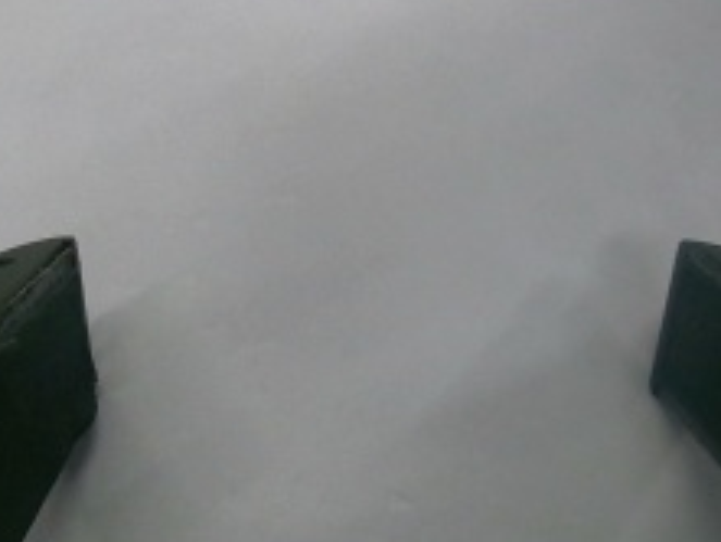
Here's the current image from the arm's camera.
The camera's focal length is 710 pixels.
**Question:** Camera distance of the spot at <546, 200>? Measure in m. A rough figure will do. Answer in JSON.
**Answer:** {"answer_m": 0.12}

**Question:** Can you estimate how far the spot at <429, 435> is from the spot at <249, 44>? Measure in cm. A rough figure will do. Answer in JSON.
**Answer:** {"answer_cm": 8}

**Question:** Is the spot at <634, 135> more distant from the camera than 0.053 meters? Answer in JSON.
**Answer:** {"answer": true}

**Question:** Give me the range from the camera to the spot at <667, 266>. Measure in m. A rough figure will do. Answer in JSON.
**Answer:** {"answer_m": 0.11}

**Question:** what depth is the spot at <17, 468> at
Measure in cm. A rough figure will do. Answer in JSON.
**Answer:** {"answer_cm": 7}

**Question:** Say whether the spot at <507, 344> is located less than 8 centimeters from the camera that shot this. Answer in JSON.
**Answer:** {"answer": false}

